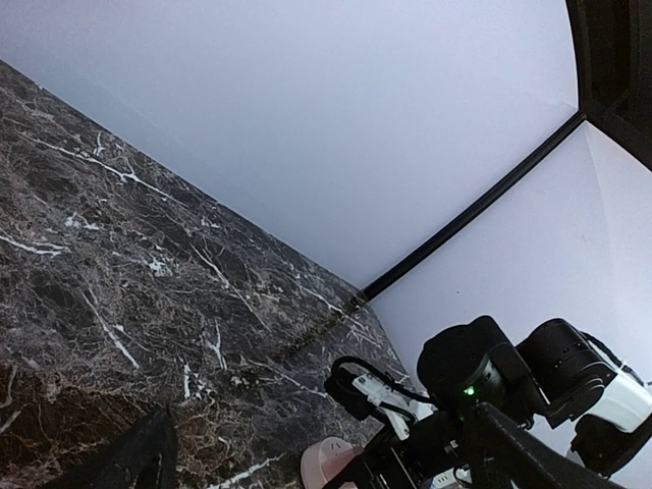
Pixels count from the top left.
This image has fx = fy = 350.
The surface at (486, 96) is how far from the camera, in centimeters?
around 72.0cm

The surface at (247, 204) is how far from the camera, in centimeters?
around 70.8cm

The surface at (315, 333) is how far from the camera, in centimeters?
around 59.9cm

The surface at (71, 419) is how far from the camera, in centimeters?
around 18.6cm

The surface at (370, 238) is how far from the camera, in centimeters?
around 93.1cm

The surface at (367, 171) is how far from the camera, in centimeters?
around 76.6cm

